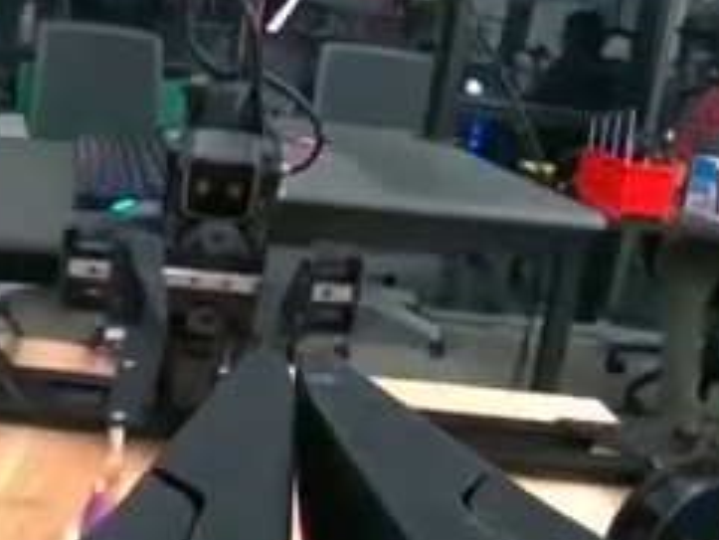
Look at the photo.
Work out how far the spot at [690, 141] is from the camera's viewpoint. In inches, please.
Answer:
105.4 inches
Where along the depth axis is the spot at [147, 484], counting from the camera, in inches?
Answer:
2.8 inches
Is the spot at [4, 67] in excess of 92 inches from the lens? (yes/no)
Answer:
Yes
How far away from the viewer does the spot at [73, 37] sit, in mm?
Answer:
3156 millimeters
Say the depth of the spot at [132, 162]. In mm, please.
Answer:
1414 millimeters
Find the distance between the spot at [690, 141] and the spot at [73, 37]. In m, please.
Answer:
1.930 meters
